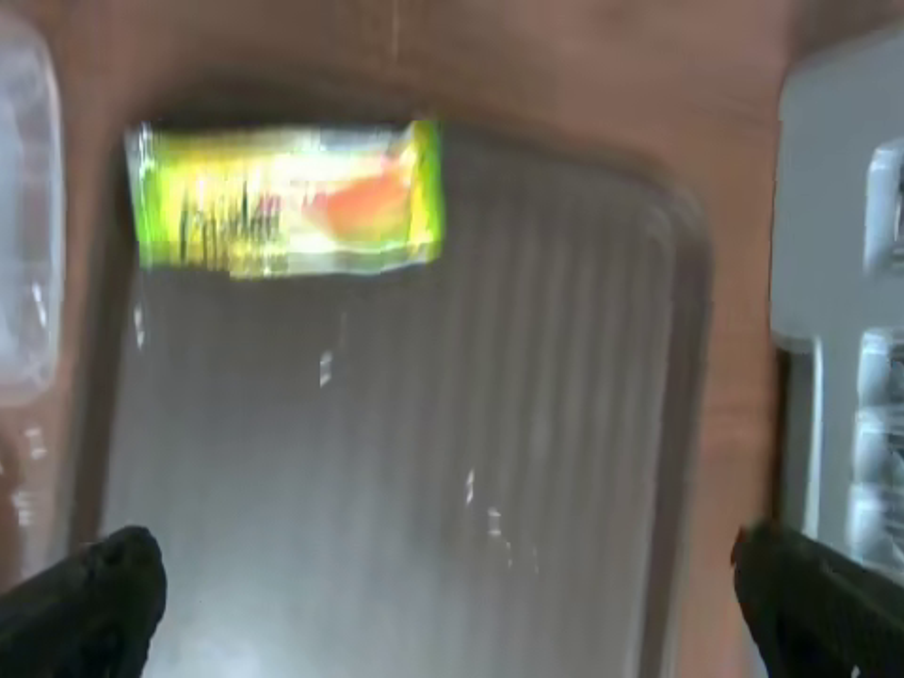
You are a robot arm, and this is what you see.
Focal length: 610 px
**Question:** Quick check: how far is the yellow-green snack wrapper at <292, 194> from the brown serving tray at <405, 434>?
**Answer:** about 12.4 cm

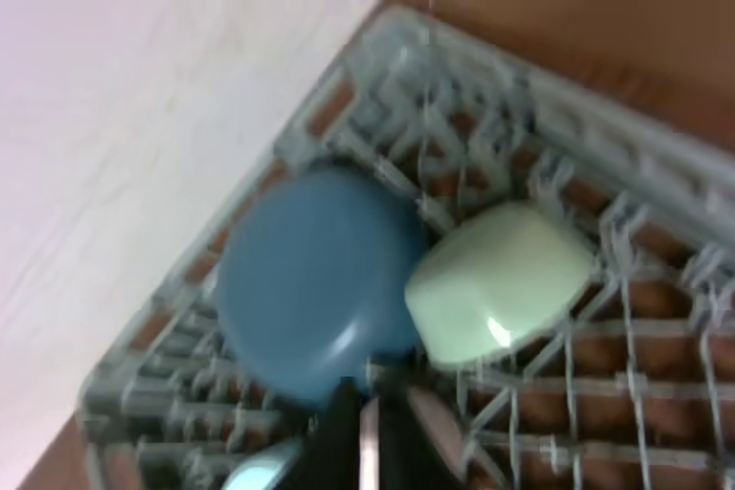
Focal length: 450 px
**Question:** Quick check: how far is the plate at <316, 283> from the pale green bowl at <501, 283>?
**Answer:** about 13.3 cm

